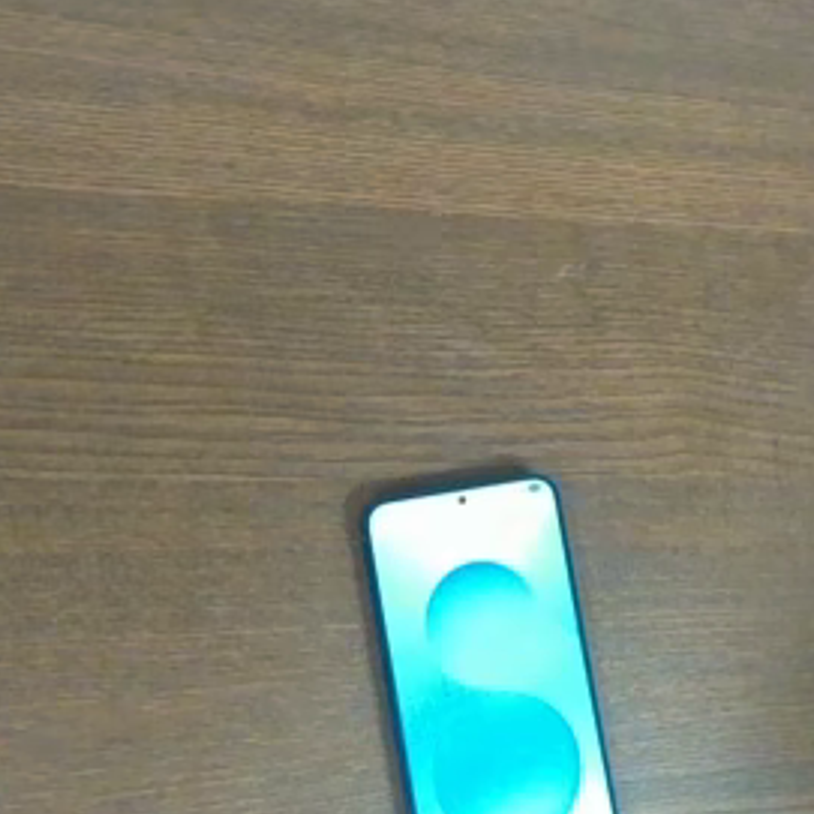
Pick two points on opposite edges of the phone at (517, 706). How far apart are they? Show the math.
Actual size ≈ 7.4 cm
Edges: (397, 726), (592, 694)
Size in pixels = √((592 − 397)² + (726 − 694)²) = 198 px
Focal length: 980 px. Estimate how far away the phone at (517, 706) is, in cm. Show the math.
Depth = focal length × actual size ÷ size in pixels = 980 × 7.4 ÷ 198 = 36.6 cm
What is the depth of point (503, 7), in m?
0.41
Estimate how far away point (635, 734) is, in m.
0.37
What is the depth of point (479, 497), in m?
0.36
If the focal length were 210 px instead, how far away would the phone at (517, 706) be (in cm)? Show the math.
Depth = focal length × actual size ÷ size in pixels = 210 × 7.4 ÷ 198 = 7.8 cm
